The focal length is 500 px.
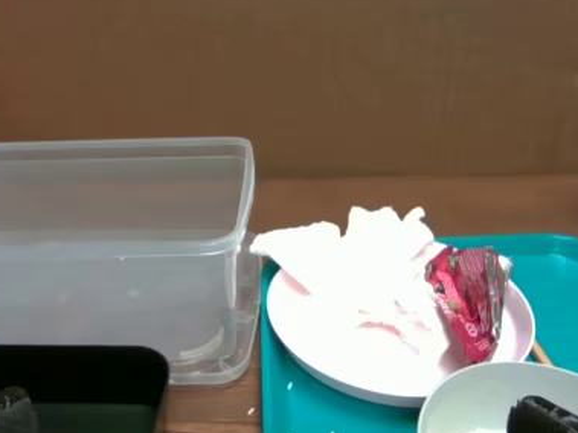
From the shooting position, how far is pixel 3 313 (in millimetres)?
292

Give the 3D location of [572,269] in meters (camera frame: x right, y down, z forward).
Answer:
(0.243, 0.046, 0.429)

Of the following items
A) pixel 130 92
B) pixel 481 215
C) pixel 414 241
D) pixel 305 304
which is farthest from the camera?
pixel 130 92

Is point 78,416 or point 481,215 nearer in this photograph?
point 78,416

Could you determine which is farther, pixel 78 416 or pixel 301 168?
pixel 301 168

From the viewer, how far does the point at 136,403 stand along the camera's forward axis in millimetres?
299

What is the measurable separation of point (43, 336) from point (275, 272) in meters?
0.178

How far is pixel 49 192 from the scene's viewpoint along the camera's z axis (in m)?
0.441

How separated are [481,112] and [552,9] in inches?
4.75

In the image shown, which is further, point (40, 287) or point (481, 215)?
point (481, 215)

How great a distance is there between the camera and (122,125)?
1.925ft

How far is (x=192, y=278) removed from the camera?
11.11 inches

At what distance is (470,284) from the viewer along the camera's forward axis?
14.50 inches

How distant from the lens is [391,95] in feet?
1.876

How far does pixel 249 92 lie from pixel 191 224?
0.187 m

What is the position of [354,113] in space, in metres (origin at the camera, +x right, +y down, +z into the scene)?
(0.075, -0.118, 0.582)

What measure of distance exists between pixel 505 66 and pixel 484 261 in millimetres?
288

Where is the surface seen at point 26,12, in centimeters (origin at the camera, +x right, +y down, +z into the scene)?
(-28.2, -21.8, 53.0)

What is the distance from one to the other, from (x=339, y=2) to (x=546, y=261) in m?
0.327

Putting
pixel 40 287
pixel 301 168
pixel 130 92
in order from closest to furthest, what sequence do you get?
pixel 40 287
pixel 130 92
pixel 301 168

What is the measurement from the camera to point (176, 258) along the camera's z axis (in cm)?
27.3

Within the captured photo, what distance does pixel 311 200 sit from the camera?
0.558 m

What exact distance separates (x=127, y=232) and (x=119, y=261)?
204mm
